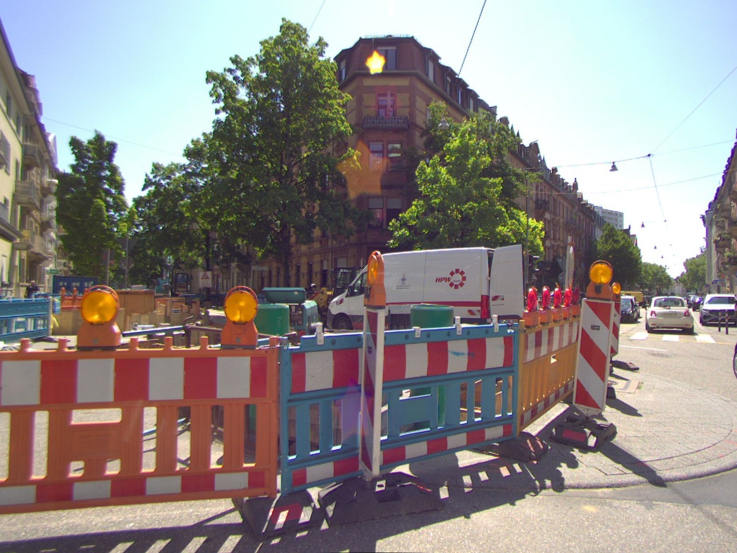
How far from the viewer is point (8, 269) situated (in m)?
29.4

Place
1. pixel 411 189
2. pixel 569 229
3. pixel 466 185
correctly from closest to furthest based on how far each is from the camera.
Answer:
pixel 466 185
pixel 411 189
pixel 569 229

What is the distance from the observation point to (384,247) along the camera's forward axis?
30863 millimetres

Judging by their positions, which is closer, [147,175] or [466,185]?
[466,185]

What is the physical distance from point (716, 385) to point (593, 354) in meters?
4.15

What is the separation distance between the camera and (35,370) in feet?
26.6

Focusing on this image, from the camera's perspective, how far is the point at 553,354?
424cm

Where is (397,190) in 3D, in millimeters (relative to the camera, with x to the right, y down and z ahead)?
(1939, -5480, 29943)

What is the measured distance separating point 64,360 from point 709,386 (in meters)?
11.6

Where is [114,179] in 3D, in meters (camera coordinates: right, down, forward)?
(-18.82, -6.96, 34.07)

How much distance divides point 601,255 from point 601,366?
3238 inches

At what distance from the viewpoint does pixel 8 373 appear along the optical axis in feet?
25.4

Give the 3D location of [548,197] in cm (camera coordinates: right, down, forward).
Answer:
(2510, -1057, 6287)

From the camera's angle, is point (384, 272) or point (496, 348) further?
point (384, 272)

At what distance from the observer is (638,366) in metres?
8.92

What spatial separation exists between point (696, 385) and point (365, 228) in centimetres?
2146

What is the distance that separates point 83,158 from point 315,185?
1833 centimetres

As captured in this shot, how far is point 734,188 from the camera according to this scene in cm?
4550

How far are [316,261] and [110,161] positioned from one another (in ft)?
55.3

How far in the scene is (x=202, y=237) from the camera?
4564 centimetres

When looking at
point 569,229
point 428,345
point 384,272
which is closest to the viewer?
point 428,345

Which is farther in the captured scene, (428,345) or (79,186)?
(79,186)

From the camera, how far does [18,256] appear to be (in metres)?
32.9
